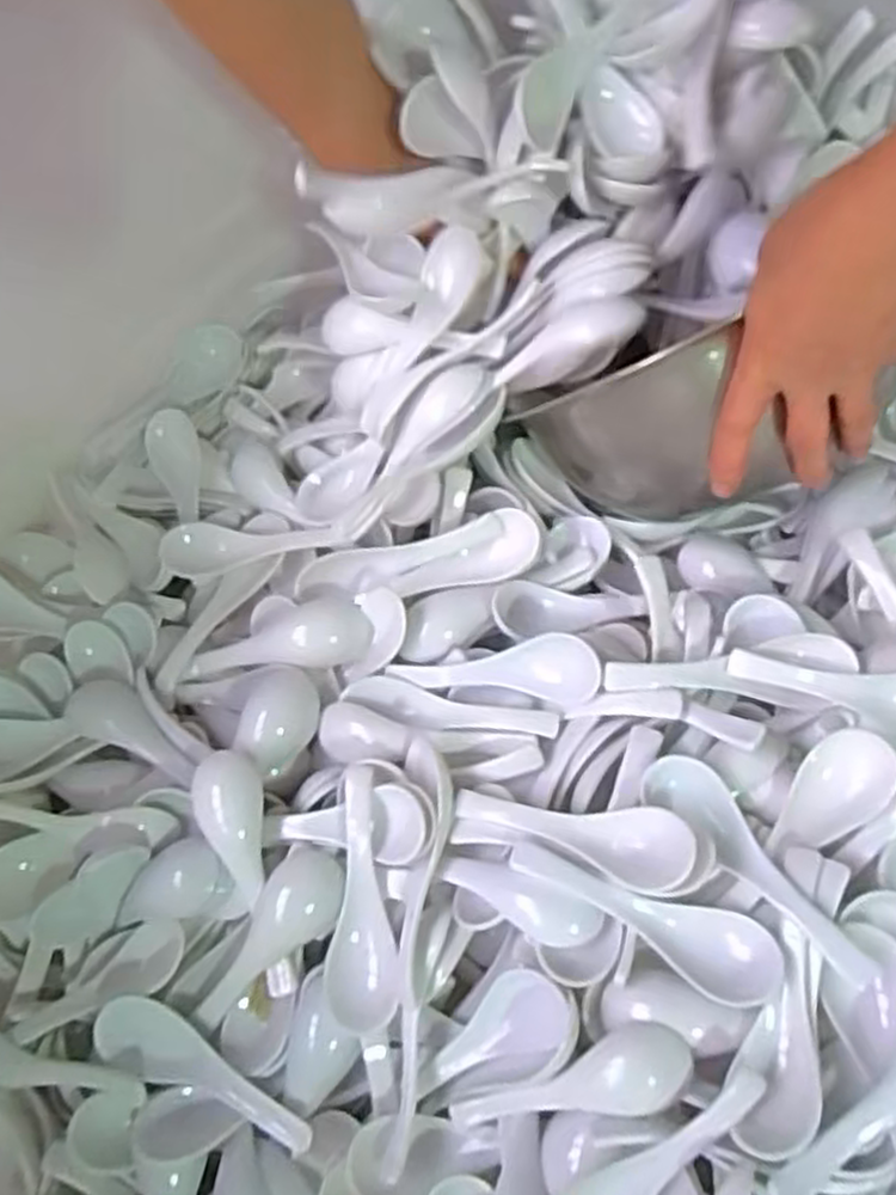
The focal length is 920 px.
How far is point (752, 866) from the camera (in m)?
0.38
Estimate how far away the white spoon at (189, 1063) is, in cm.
43.8
